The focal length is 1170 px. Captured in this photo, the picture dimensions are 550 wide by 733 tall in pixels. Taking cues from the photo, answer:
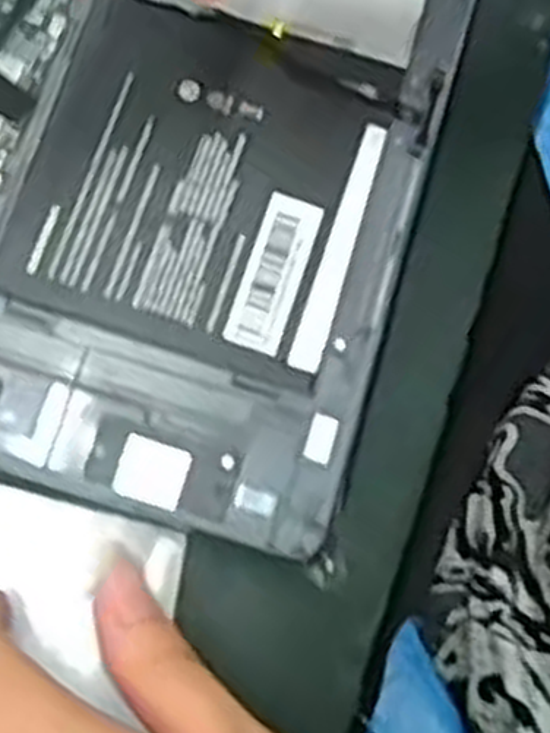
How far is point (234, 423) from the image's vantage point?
0.305 m

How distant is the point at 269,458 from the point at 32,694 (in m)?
0.087

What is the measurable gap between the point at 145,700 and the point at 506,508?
174 mm

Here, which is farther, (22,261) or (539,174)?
(539,174)

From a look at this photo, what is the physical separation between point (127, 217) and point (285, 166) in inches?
1.80

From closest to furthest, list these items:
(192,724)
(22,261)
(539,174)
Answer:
1. (192,724)
2. (22,261)
3. (539,174)

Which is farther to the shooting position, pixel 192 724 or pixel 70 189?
pixel 70 189

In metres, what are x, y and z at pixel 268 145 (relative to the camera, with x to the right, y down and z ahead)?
(-0.002, -0.061, 0.321)

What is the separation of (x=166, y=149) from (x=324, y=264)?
2.09 inches

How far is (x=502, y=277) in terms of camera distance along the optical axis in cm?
50.3

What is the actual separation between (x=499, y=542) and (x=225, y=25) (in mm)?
185

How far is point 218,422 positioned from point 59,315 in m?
0.051

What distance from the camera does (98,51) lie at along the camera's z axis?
32.2 centimetres

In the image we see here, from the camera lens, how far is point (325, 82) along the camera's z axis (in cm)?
32.5

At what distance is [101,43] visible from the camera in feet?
1.061

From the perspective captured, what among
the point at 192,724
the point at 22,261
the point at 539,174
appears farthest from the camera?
the point at 539,174

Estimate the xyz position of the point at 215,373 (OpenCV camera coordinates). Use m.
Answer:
(-0.016, 0.002, 0.308)

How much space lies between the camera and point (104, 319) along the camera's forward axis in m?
0.306

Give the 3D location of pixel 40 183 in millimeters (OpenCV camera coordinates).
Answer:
(-64, -50, 312)

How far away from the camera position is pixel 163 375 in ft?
1.005

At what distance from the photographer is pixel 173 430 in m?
0.303

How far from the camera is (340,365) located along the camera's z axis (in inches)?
12.25
